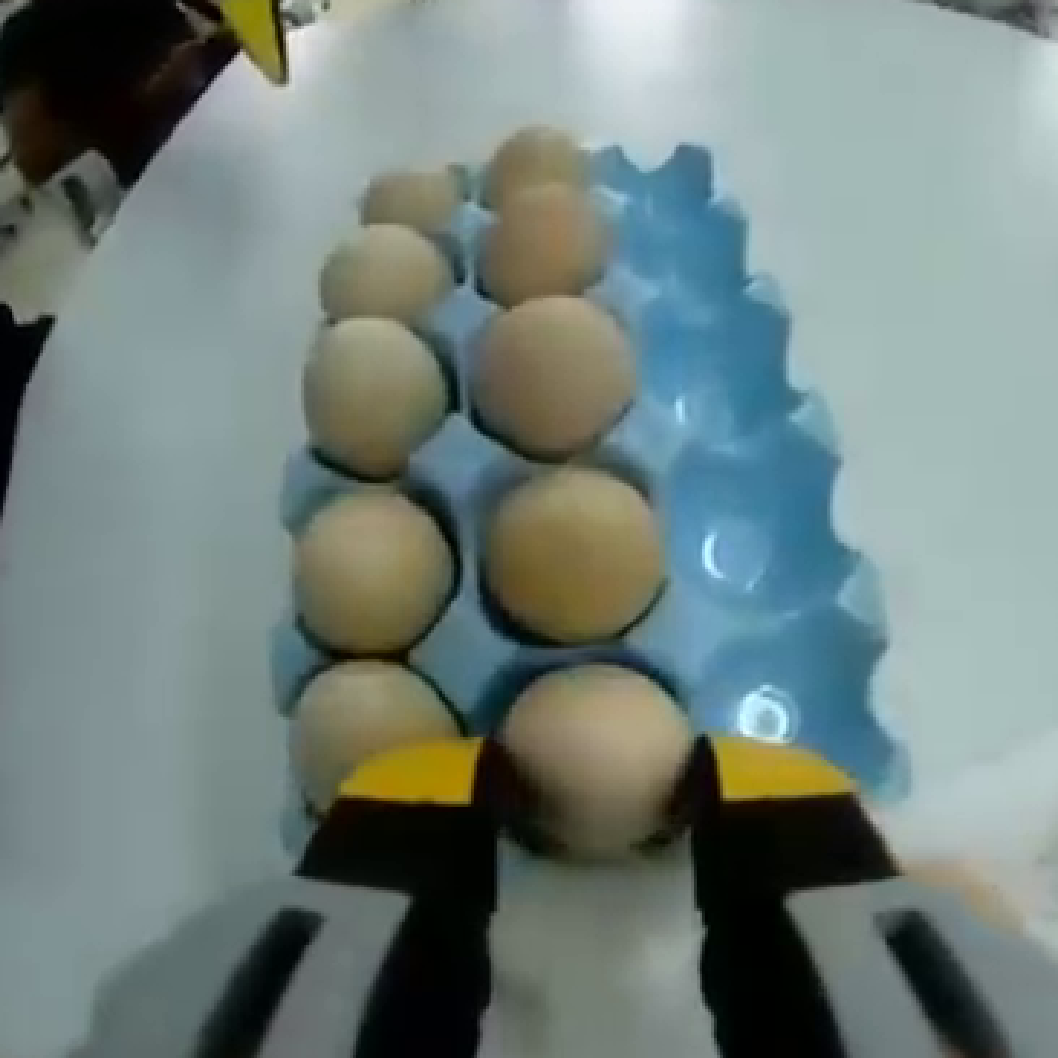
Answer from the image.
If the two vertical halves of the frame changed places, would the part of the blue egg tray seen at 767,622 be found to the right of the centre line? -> no
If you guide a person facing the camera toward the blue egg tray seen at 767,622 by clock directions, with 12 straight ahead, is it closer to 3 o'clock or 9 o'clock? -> 9 o'clock
